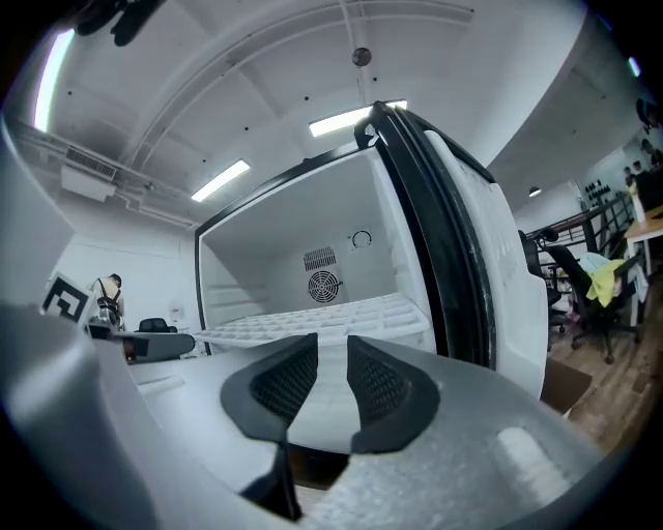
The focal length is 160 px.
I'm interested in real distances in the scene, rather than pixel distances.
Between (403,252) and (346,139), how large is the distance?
9.388ft

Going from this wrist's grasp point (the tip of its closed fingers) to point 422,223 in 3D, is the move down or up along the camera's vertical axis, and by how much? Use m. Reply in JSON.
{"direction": "up", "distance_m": 0.084}

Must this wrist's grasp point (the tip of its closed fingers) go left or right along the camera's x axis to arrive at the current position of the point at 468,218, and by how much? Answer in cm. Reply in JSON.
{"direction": "right", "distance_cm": 11.6}

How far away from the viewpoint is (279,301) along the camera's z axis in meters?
0.427

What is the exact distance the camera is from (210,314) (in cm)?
25.8

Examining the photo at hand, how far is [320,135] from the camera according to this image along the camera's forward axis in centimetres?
161.7

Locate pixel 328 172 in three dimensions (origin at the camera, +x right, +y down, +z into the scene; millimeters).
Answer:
(-4, -119, 196)

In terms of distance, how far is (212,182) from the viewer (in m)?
1.847

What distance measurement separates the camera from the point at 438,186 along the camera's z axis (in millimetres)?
106

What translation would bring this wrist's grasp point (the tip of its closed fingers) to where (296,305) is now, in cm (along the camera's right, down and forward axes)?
(-8.8, 7.2, 30.1)

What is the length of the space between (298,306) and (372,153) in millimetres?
377

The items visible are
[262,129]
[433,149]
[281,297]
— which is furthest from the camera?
[262,129]

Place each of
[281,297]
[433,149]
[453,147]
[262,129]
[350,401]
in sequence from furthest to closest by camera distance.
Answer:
[262,129]
[281,297]
[350,401]
[453,147]
[433,149]

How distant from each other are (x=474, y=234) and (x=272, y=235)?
0.346 meters

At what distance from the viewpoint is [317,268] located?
1.305 ft

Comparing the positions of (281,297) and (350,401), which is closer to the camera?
(350,401)

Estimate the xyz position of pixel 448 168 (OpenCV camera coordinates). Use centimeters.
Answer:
(10.6, -8.4, 11.1)

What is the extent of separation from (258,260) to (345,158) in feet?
1.169

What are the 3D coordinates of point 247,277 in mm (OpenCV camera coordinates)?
(-217, 47, 370)

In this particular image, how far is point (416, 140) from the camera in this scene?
11.2 cm

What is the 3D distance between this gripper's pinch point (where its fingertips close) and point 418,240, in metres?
0.122

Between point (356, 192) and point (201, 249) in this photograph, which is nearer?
point (356, 192)

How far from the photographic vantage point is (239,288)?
1.121 ft

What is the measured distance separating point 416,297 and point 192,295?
3900 millimetres

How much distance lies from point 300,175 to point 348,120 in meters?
1.977

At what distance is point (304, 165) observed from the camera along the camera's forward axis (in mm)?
199

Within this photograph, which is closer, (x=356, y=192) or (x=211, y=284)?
(x=356, y=192)
